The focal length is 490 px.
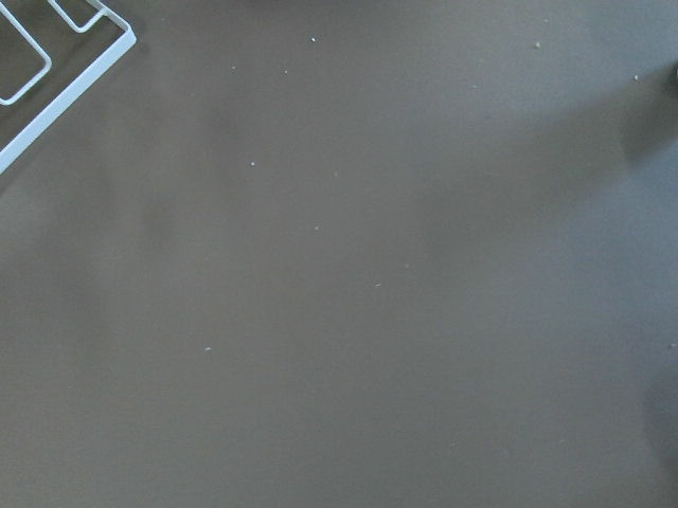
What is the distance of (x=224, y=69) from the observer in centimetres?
36.7

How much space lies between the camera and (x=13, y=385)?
0.31 metres

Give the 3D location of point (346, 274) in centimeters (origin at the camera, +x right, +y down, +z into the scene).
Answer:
(0.5, 1.2, 34.5)

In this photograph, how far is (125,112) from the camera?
35.3cm

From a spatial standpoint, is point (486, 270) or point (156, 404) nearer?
point (156, 404)

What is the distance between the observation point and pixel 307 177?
1.170 feet

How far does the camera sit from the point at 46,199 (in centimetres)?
33.5

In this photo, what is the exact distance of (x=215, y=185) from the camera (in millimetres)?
349

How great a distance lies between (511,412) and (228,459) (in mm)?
191

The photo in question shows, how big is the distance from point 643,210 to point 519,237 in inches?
4.09

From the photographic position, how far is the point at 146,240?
0.34 metres

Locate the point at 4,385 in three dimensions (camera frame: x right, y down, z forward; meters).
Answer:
(-0.211, 0.081, 0.309)

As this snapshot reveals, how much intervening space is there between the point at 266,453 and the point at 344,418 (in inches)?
2.16

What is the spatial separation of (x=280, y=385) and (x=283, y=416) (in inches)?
0.77

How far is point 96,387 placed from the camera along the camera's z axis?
1.032 feet

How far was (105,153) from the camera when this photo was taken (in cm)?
34.5

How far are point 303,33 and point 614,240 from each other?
0.933ft

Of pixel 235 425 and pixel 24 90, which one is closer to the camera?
pixel 235 425

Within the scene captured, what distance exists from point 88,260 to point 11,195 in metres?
0.07

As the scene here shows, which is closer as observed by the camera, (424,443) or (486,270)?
(424,443)

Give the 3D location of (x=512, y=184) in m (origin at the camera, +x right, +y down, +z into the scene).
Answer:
(0.130, -0.054, 0.371)
